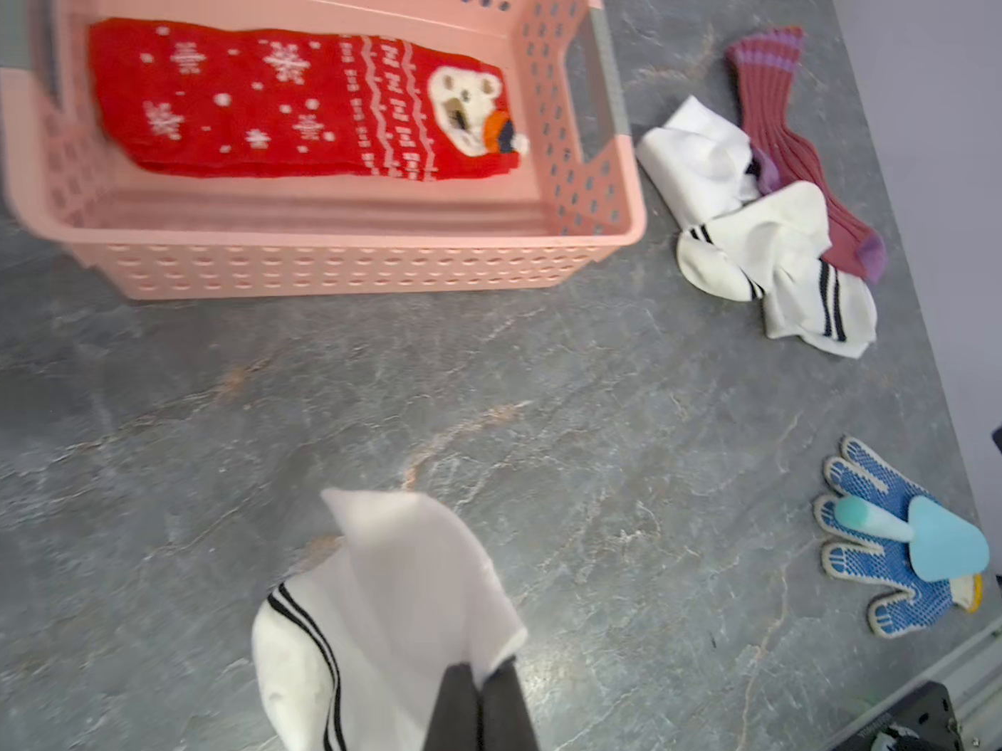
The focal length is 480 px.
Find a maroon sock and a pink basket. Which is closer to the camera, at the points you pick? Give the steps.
Maroon sock: at (766, 58), depth: about 44.9 cm
Pink basket: at (182, 238), depth: about 19.6 cm
Compare the depths: 19.6 < 44.9
Answer: pink basket
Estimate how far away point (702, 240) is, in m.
0.393
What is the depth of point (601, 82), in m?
0.289
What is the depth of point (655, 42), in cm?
43.2
